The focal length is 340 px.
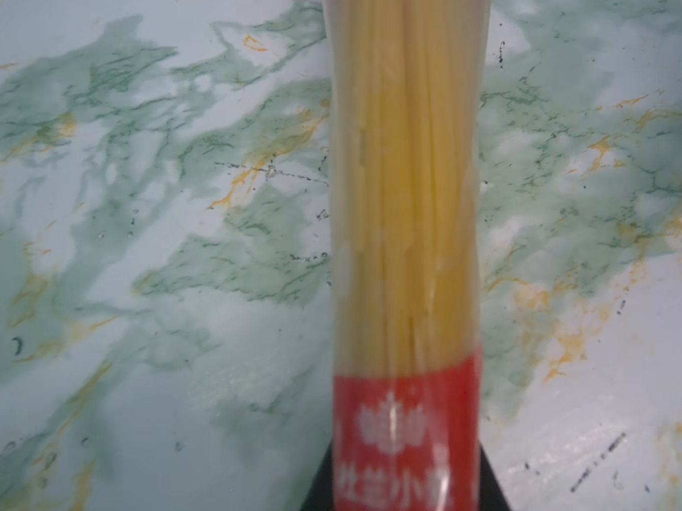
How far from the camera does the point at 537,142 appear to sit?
0.135 metres

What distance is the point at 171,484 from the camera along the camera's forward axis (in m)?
0.130

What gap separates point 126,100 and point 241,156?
0.188 feet

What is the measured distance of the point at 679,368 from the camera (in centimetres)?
11.2

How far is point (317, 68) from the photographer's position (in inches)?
6.08

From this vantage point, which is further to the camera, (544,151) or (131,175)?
(131,175)

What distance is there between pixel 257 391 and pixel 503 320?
9.3 centimetres

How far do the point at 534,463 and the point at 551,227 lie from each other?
3.24 inches

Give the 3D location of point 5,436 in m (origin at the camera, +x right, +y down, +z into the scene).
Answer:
(-0.106, 0.054, 0.140)

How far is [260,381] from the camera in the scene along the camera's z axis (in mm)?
132

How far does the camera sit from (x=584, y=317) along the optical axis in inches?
4.72

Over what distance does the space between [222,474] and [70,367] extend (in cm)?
6.4

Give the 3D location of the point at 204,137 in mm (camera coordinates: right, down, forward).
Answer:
(-57, -48, 154)

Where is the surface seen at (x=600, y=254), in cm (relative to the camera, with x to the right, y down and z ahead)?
(10.7, 0.0, 12.3)

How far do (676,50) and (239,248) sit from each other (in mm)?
226

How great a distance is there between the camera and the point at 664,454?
4.26 inches

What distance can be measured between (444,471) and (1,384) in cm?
15.6

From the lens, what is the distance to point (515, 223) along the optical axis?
130 millimetres

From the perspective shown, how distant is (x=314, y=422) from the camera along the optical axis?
0.127 m

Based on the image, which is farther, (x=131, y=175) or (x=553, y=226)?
(x=131, y=175)

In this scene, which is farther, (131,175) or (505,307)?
(131,175)
